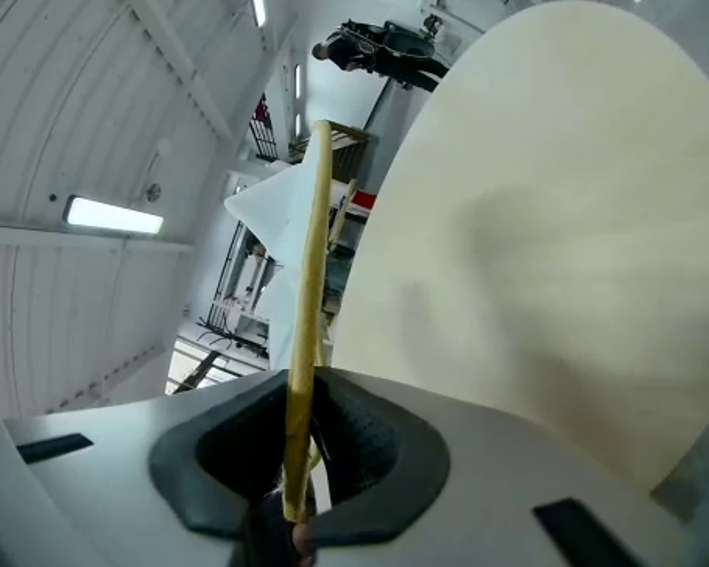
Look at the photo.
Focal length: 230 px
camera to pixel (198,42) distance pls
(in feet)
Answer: 4.9 ft.
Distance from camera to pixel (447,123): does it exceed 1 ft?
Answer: Yes.
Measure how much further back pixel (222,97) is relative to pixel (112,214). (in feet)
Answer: 4.4 ft.
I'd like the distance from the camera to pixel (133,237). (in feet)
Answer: 6.0 ft.
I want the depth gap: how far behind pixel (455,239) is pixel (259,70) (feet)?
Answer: 8.8 ft.
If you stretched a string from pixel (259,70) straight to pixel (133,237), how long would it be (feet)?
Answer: 12.3 ft.
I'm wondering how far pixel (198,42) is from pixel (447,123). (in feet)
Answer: 10.6 ft.
